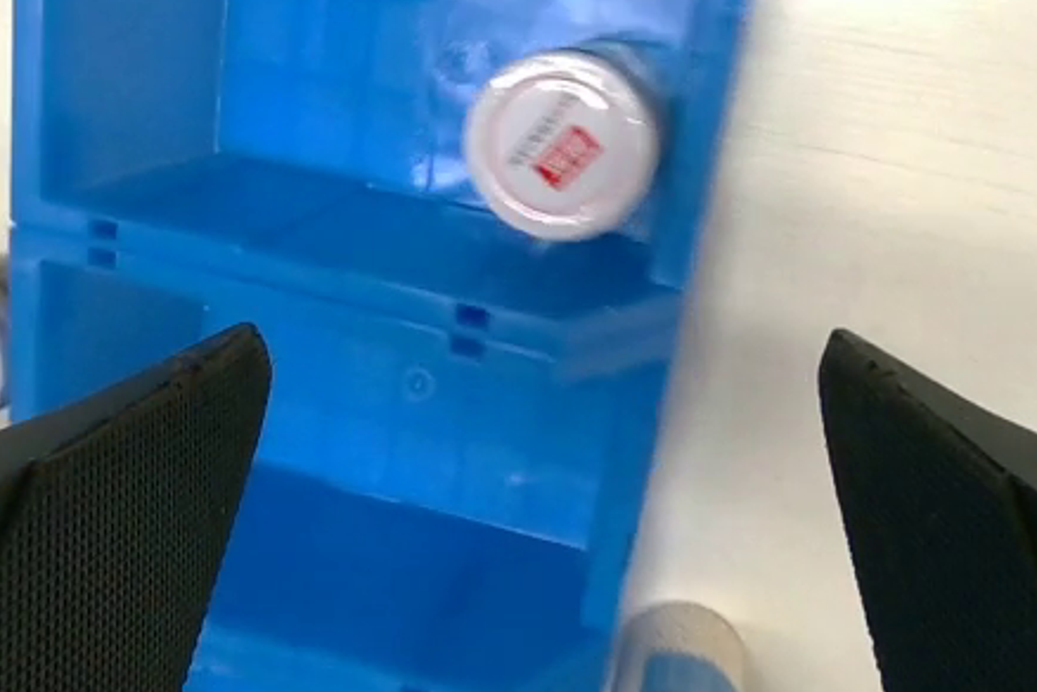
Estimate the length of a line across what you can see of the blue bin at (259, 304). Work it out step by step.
Physical size: about 24.2 cm
Opposite edges: (13, 266), (665, 369)
Apparent size = sqrt((665 - 13)^2 + (369 - 266)^2) = 660 px
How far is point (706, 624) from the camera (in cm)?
43.0
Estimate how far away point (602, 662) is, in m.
0.390
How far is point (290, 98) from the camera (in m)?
0.415
